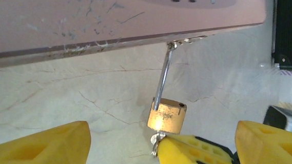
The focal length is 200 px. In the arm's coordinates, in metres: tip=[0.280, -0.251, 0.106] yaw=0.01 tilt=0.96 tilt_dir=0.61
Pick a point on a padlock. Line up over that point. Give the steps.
Padlock: pixel (166, 116)
Where the gripper would land: (72, 105)
Error right in the image ≈ 0.061 m
Error up in the image ≈ -0.014 m
Image right, in the arm's axes = (cos(yaw), sin(yaw)) = (cos(0.01), sin(0.01)) = (1.000, 0.010)
Image up, in the arm's axes = (-sin(yaw), cos(yaw)) = (-0.010, 1.000)
Move = error right · image right + error up · image up = 0.061 · (1.000, 0.010) + (-0.014) · (-0.010, 1.000) = (0.061, -0.013) m
New position = tip + move = (0.280, -0.251) + (0.061, -0.013) = (0.341, -0.264) m
Length of the move = √(0.061² + (-0.013)²) = 0.062 m
Lined up already (within 0.02 m)? 0.062 ≥ 0.02, so no
